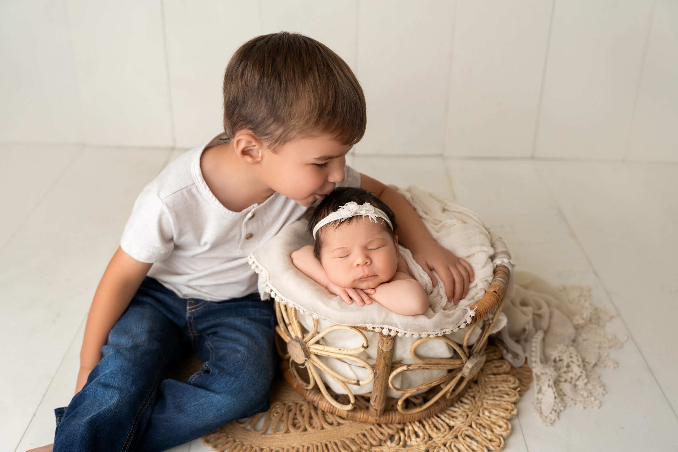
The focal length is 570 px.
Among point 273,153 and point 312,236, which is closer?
point 273,153

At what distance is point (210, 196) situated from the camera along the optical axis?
1.06 meters

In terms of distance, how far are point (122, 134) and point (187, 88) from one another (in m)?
0.33

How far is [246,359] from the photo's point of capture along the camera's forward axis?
1085 millimetres

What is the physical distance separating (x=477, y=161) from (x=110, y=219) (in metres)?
1.31

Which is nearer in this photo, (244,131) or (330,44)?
(244,131)

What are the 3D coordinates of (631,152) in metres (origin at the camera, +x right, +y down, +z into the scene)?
(1.12, -0.28, 2.19)

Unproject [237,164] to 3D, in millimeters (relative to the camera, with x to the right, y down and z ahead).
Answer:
(-190, -116, 1071)

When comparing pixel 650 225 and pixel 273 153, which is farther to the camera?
pixel 650 225

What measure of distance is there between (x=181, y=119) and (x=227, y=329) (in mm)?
1220

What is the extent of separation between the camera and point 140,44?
202 centimetres

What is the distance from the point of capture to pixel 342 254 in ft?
3.32

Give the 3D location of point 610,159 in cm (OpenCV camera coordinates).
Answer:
(105, -26, 221)

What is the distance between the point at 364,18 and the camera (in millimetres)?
1956

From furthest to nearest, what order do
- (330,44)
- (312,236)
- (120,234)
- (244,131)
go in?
(330,44), (120,234), (312,236), (244,131)

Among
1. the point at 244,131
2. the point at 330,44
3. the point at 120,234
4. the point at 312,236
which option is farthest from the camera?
the point at 330,44

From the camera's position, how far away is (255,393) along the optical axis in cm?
106

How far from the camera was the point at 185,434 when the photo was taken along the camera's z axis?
102cm

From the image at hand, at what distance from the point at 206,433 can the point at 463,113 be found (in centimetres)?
150

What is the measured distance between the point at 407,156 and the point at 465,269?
3.60 feet

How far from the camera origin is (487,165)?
6.96 feet

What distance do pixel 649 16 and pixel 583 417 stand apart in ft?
4.90

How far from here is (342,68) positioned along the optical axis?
943 millimetres
